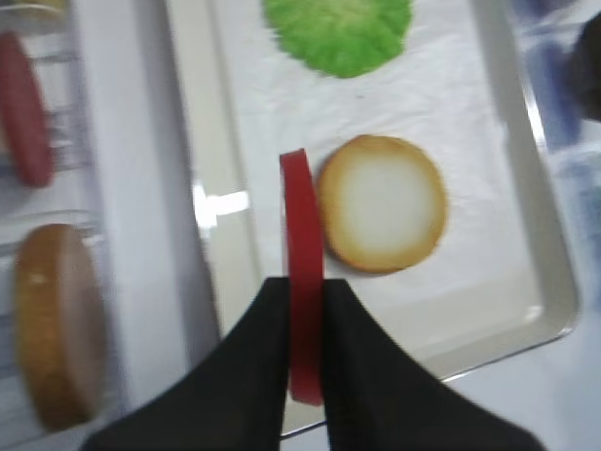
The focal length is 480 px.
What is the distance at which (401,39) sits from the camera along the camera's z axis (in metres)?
0.355

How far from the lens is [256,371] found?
77 mm

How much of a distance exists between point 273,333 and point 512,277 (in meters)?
0.317

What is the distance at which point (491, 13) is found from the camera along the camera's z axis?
0.368 m

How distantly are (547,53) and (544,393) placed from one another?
0.266 metres

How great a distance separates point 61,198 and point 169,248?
7.1cm

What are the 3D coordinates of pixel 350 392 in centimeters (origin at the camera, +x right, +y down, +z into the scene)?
(0.7, 2.4, 7.2)

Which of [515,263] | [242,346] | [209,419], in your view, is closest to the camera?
[209,419]

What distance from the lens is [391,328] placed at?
33.4 centimetres

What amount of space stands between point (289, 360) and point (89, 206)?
0.232 metres

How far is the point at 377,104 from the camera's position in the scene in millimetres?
347

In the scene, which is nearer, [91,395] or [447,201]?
[91,395]

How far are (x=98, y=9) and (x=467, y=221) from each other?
29.7 cm

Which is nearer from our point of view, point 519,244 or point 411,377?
point 411,377

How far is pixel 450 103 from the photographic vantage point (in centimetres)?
36.1

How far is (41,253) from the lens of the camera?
0.671 ft

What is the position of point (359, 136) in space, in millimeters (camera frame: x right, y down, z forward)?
(41, -62, 329)

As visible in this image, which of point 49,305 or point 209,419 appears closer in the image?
point 209,419

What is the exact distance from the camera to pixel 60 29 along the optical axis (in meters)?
0.308

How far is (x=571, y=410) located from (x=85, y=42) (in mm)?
430

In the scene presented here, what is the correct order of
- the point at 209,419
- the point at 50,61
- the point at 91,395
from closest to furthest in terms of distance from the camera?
the point at 209,419
the point at 91,395
the point at 50,61

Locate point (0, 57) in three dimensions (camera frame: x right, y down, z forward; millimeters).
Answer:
(-142, -79, 226)

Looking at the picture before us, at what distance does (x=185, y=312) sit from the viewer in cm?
30.4
